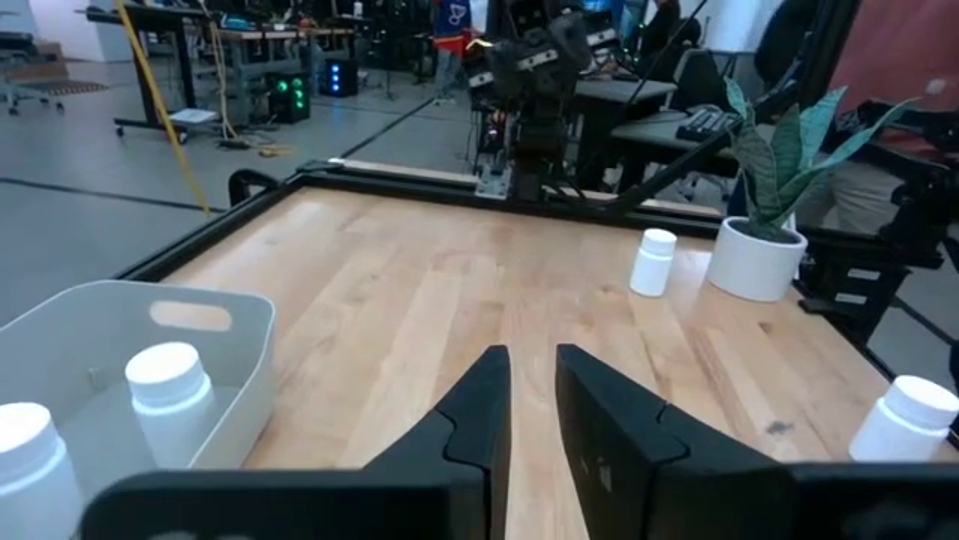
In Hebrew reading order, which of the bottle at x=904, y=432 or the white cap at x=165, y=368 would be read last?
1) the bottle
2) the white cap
2
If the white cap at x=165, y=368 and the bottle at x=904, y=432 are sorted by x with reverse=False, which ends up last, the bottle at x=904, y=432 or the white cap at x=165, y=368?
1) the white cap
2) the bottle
2
